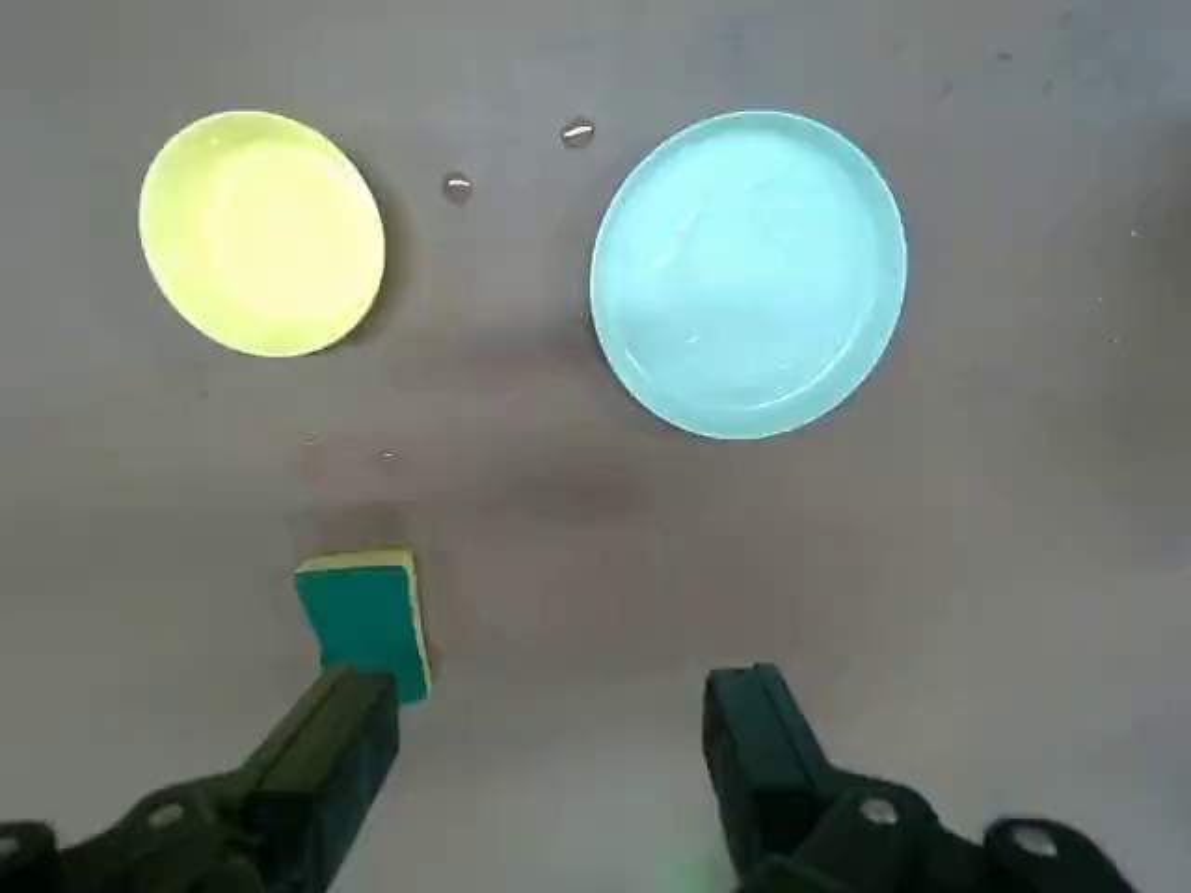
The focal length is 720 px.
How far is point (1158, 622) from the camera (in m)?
0.529
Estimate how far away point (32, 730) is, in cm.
49.1
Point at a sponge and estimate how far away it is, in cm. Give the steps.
Pixel: (365, 618)
Endpoints: (317, 638), (421, 623)
Span in pixels = √((421 - 317)² + (638 - 623)²) = 105 px
Real span ≈ 6.5 cm
Depth = focal length × real span / span in pixels = 720 × 6.5 / 105 = 44.6 cm
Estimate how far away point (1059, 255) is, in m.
0.437
